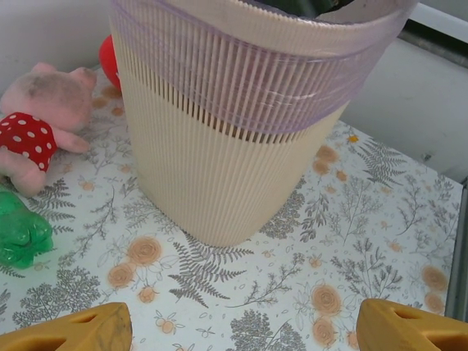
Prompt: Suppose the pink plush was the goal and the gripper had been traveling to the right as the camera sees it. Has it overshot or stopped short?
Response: overshot

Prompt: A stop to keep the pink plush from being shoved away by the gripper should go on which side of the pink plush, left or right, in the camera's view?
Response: left

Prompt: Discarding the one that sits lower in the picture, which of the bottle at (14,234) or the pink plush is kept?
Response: the pink plush

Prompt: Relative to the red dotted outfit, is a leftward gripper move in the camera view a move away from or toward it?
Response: toward

